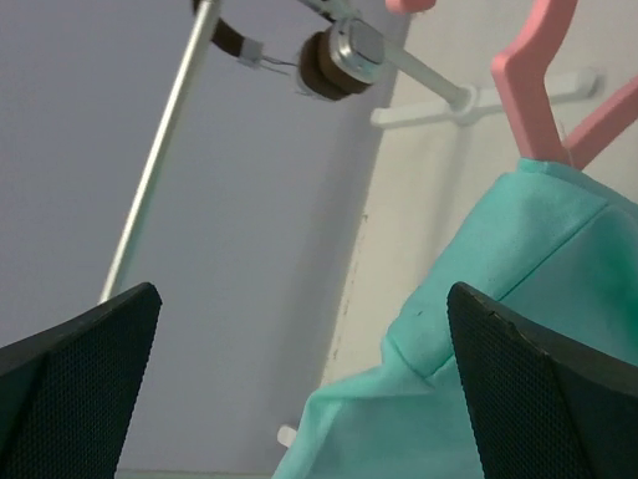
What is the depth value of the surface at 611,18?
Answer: I'd estimate 593 mm.
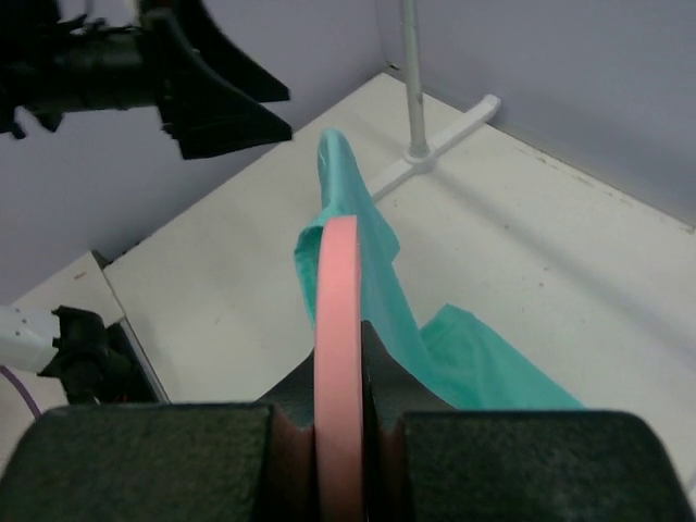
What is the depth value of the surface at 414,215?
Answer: I'd estimate 701 mm.
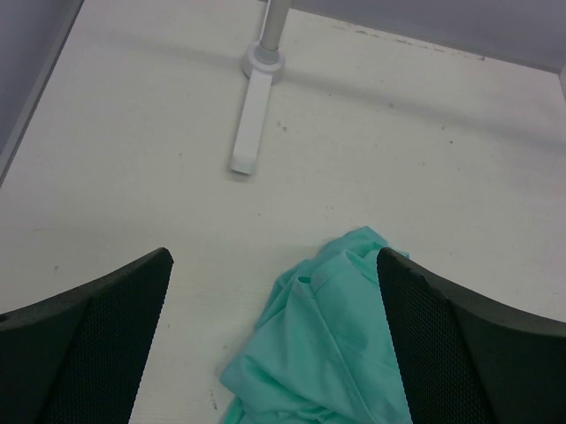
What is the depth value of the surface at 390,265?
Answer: I'd estimate 129 mm.
